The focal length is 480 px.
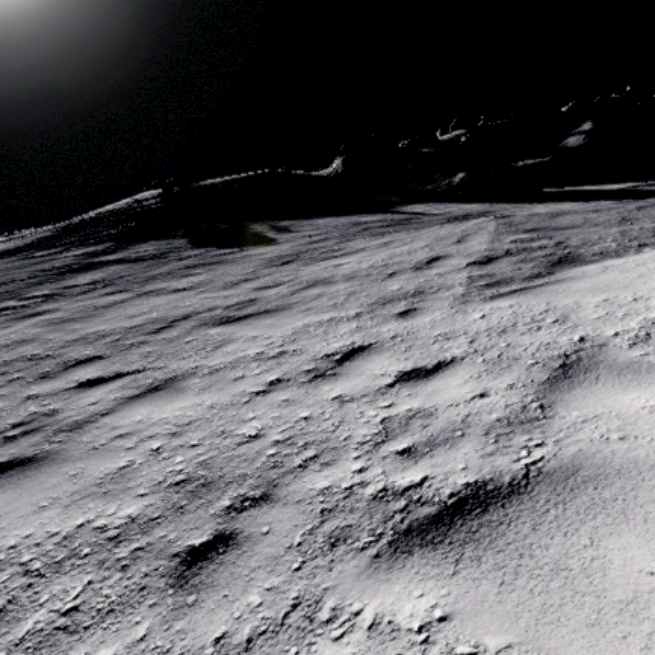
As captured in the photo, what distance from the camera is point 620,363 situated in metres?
3.37

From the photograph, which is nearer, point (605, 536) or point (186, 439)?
point (605, 536)

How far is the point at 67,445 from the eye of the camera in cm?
439

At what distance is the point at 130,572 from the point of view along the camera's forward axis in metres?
2.58

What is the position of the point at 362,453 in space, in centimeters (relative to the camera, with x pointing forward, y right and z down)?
(317, 23, 82)

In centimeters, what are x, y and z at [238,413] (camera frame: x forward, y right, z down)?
(423, -78, 75)

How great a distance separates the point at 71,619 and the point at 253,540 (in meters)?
0.92

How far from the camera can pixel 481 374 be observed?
3822 millimetres

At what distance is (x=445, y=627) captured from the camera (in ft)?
5.84

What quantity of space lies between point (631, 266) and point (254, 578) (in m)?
5.53

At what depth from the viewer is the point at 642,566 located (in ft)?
5.67

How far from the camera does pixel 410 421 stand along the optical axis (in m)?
3.40

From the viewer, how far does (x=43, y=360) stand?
7203 mm

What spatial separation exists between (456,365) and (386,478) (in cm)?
164

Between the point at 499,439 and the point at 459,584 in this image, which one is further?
the point at 499,439

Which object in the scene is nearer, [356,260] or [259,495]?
[259,495]

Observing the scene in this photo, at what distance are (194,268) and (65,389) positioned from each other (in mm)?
7020

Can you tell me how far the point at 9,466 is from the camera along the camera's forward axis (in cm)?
423

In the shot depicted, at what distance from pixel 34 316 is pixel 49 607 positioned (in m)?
9.20

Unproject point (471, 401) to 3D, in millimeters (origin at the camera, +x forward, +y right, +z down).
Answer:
(3438, 1025, 528)

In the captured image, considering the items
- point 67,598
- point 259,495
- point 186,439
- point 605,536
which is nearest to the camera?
point 605,536

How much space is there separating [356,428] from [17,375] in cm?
550

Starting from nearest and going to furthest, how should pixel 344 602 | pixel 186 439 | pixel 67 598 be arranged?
pixel 344 602 → pixel 67 598 → pixel 186 439
